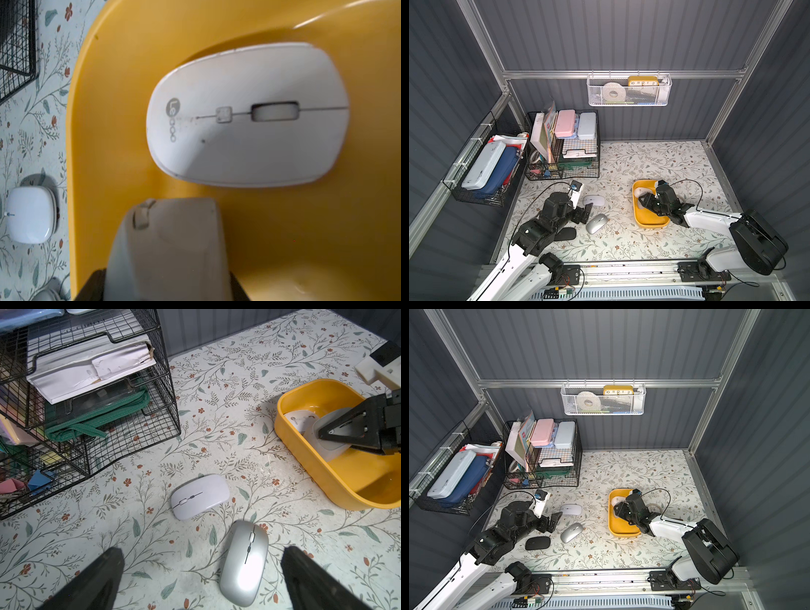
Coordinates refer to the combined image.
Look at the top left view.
With respect to the gripper tips, the lateral displacement of the logo mouse at (246,118) is 3.3 cm right.
I need to move sideways to line up with the pale mouse at (173,263), and the move is 0.2 cm right.
The fingertips would come level with the logo mouse at (246,118) after a forward move of 3.2 cm.
